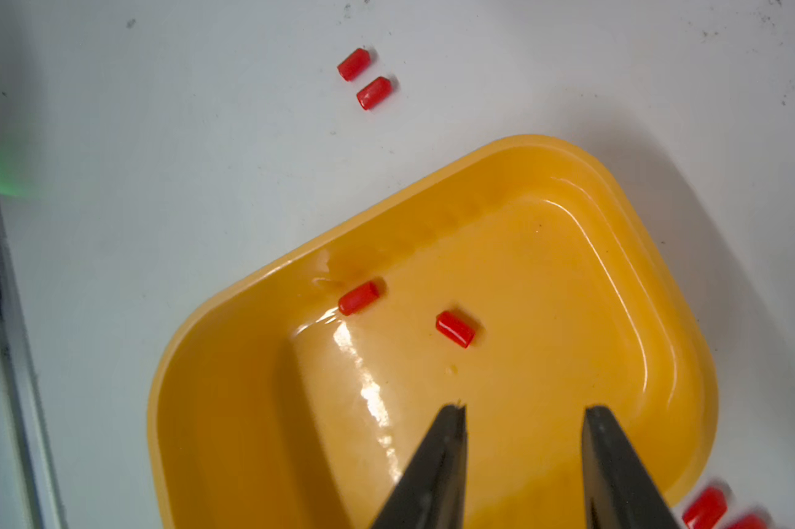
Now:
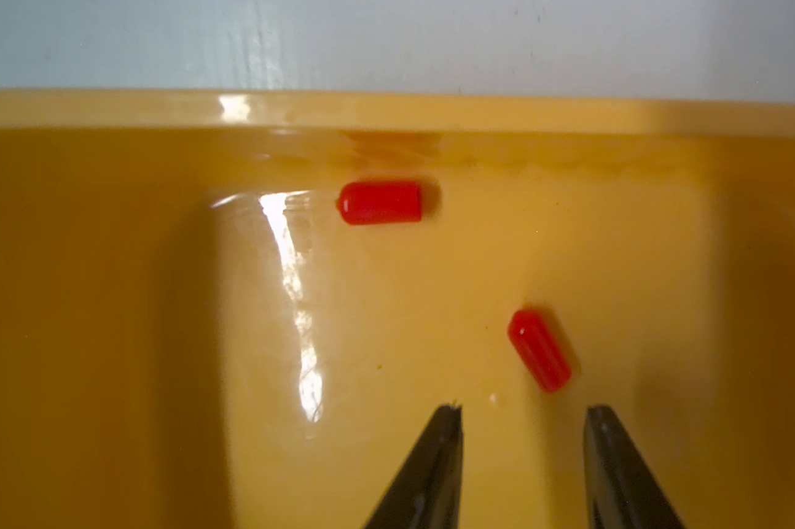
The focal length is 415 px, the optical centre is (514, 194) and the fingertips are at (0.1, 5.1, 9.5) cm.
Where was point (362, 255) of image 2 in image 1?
[359, 329]
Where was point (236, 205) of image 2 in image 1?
[298, 335]
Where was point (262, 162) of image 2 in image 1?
[300, 302]
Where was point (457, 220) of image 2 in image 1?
[397, 290]
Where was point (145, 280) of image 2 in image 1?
[269, 388]
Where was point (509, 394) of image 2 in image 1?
[454, 363]
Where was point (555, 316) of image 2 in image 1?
[458, 309]
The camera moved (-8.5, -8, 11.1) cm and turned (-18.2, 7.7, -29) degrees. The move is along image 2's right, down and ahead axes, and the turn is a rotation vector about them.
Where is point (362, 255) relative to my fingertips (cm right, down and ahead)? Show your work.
In image 1: (359, 329)
Lens distortion: small
With the camera's turn undone = (359, 329) rotated by (18.2, -7.7, 29) degrees = (282, 93)
Shift in y = 93 - 255 = -162 px
Pixels from centre = 93 - 194 = -101 px
Depth = (focal length * move down - pixels from centre * move ahead) / shift = (415 * (-8) - (-101) * 11.1) / (-162) = (-3320 - (-1121.1)) / (-162) = -2198.9 / (-162) = 13.6 cm
Right of the camera = (x - centre x) * depth / focal length = (362 - 514) * 13.6 / 415 = -5.0 cm
Down from the camera = (y - centre y) * depth / focal length = (255 - 194) * 13.6 / 415 = 2.0 cm
From the fingertips = (right, down, depth) - fingertips = (-5.0, 2.0, 13.6) - (0.1, 5.1, 9.5) = (-5.1, -3.1, 4.1) cm
If I closed now, would that point be between the fingertips? no
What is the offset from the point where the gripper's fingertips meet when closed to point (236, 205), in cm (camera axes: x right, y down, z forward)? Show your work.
In image 1: (298, 335)
Lens distortion: small, but non-square pixels can throw off triangulation
Depth ~ 12.4 cm
Right of the camera = (x - centre x) * depth / focal length = (236 - 514) * 12.4 / 415 = -8.3 cm
Down from the camera = (y - centre y) * depth / focal length = (205 - 194) * 12.4 / 415 = 0.3 cm
From the fingertips = (right, down, depth) - fingertips = (-8.3, 0.3, 12.4) - (0.1, 5.1, 9.5) = (-8.4, -4.8, 2.9) cm
If I closed now, would that point be between the fingertips? no
